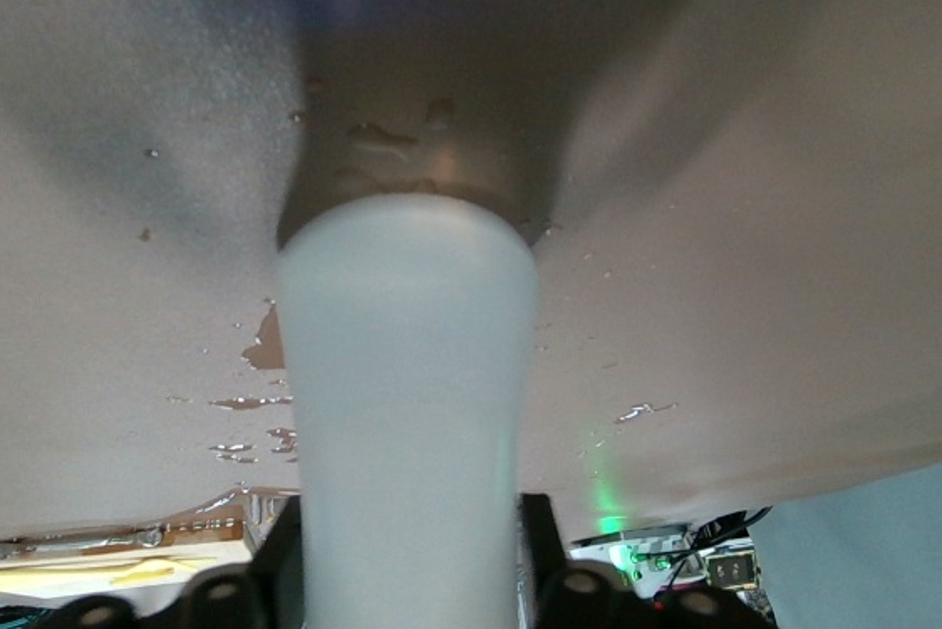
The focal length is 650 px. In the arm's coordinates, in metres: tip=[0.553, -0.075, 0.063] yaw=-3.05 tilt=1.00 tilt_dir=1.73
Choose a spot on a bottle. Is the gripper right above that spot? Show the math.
Bottle: at (406, 418)
Where the gripper would land: (401, 281)
Gap right in the image ≈ 0.000 m
Gap up in the image ≈ 0.035 m, after correcting for the viewing angle (in raw pixels, the point is below the landing spot)
Image right, in the arm's axes = (cos(yaw), sin(yaw)) = (cos(-3.05), sin(-3.05)) = (-0.996, -0.091)
Image up, in the arm's axes = (-sin(yaw), cos(yaw)) = (0.091, -0.996)
Move = gap right × image right + gap up × image up = 0.000 × (-0.996, -0.091) + 0.035 × (0.091, -0.996) = (0.003, -0.035) m
New position = tip + move = (0.553, -0.075) + (0.003, -0.035) = (0.556, -0.110) m
Distance to move = √(0.003² + (-0.035)²) = 0.035 m
Lined up (within 0.02 m)? 0.035 ≥ 0.02, so no
